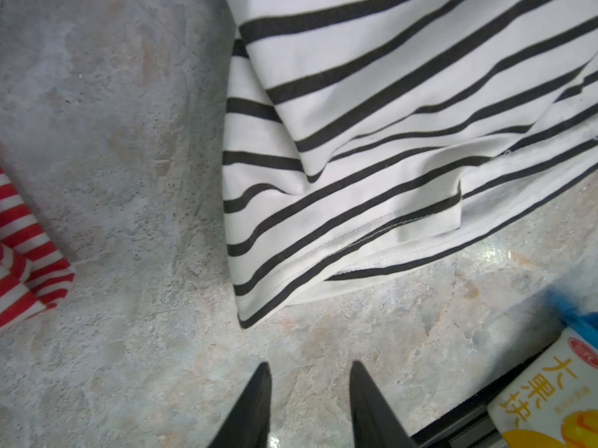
camera range to the point at (210, 35) (cm) = 12
the point at (518, 20) z distance from camera (cm) = 10
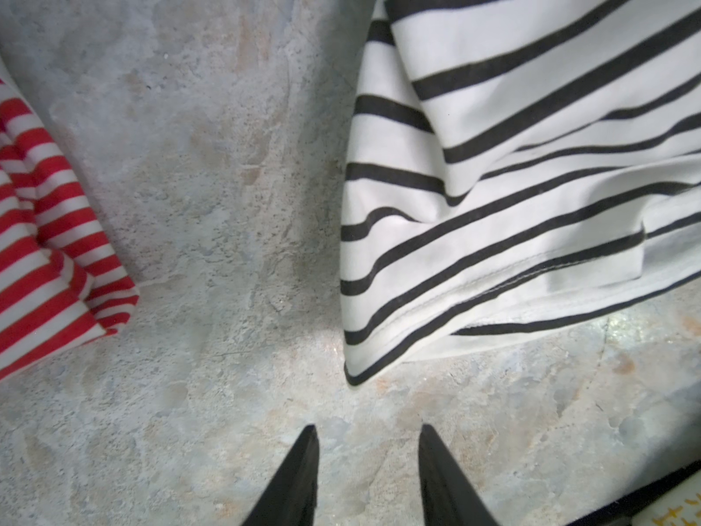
camera range to the point at (647, 87) (cm) = 9
the point at (643, 123) z distance from camera (cm) = 10
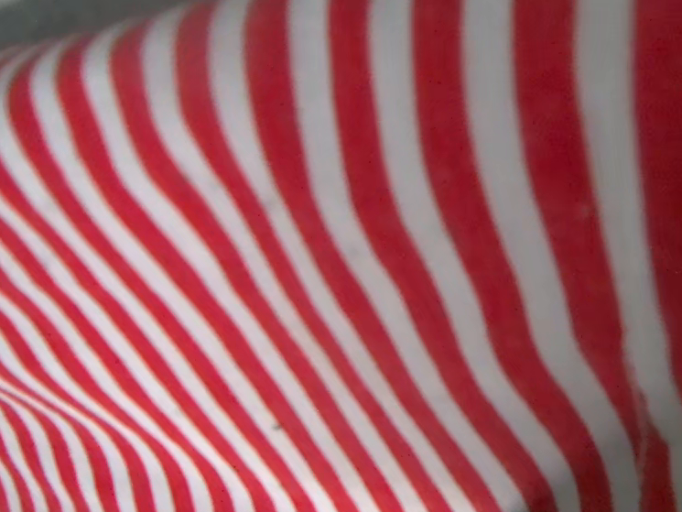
camera range to the point at (222, 434) (cm) = 11
the point at (531, 510) z distance from camera (cm) = 8
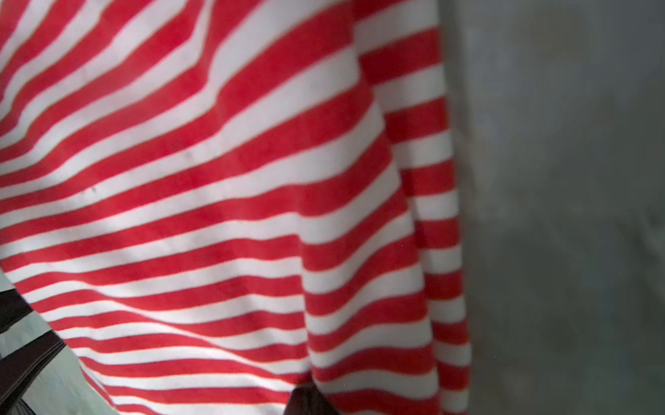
camera range to the point at (407, 305) (cm) = 7
the point at (471, 333) z distance from camera (cm) = 7
